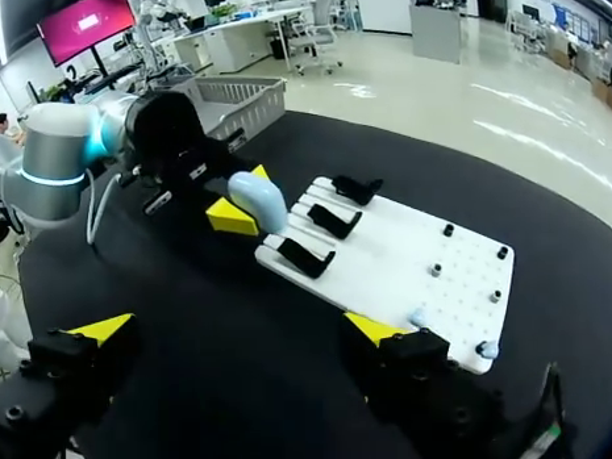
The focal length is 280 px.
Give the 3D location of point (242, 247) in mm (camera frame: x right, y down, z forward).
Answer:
(-78, 23, 341)

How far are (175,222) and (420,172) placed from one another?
0.380 m

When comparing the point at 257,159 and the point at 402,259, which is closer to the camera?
the point at 402,259

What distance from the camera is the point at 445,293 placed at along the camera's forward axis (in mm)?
264

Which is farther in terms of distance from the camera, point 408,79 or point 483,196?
point 408,79

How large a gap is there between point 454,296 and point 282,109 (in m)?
0.492

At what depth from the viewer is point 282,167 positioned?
17.33 inches

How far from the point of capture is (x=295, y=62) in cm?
322.3

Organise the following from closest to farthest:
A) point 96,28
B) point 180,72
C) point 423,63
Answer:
1. point 96,28
2. point 180,72
3. point 423,63

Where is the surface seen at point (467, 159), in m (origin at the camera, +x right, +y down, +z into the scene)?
(0.281, -0.112, 0.406)

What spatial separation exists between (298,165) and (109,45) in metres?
6.323

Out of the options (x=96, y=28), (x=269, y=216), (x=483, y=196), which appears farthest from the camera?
(x=96, y=28)

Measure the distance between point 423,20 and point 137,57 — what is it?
11.806 feet

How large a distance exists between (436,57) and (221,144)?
3994 mm

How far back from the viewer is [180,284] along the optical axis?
1.021ft

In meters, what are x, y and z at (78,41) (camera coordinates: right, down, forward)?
(-1.262, -1.139, 0.930)

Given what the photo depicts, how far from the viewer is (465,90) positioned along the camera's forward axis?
2.336 meters

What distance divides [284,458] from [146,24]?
323.4 centimetres

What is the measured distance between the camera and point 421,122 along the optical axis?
6.389 ft

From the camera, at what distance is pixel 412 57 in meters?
3.094

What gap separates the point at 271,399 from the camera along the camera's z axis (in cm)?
22.1

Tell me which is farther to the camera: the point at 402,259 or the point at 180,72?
the point at 180,72

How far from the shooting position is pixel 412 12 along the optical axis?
8.569ft
